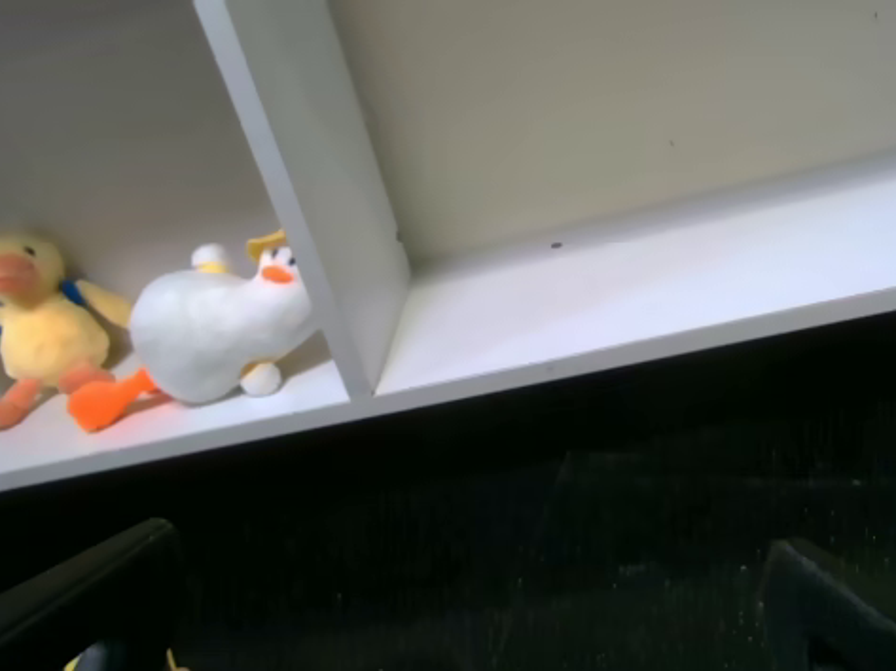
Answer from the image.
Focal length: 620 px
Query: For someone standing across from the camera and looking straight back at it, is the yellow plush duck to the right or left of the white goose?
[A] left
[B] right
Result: B
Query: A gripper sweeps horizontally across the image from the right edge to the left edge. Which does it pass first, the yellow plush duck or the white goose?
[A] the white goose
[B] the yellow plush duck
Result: A
